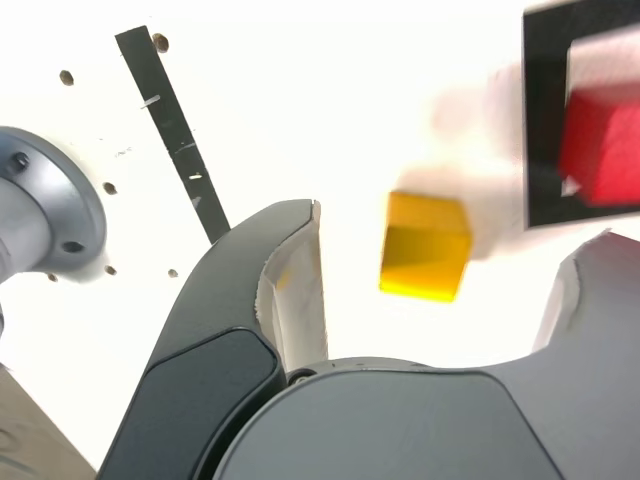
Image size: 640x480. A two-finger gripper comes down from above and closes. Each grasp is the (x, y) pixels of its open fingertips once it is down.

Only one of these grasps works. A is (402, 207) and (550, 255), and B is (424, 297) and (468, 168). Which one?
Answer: B

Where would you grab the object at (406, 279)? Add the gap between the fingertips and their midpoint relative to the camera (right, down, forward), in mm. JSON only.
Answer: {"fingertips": [[362, 229], [478, 243]], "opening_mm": 62, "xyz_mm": [56, -2, 212]}

